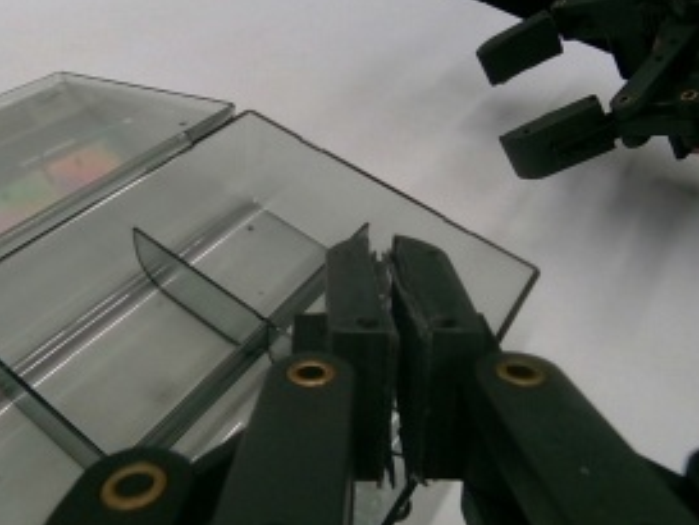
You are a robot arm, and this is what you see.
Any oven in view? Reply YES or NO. NO
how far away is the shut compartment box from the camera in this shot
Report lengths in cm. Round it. I can't see the shut compartment box here.
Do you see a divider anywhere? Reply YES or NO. YES
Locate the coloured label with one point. 42,177
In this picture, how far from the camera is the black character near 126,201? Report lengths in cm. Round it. I don't see any black character in this image.
